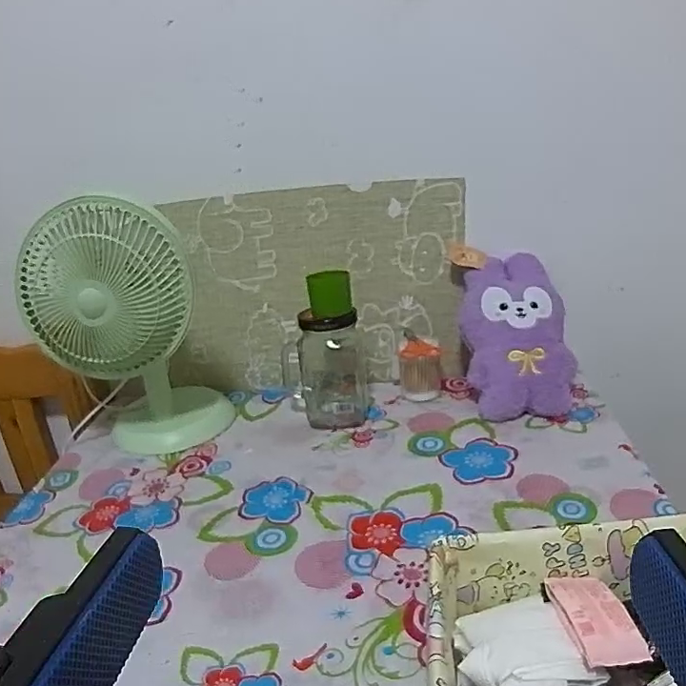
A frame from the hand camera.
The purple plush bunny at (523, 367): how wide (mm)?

121

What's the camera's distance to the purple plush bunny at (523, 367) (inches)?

27.4

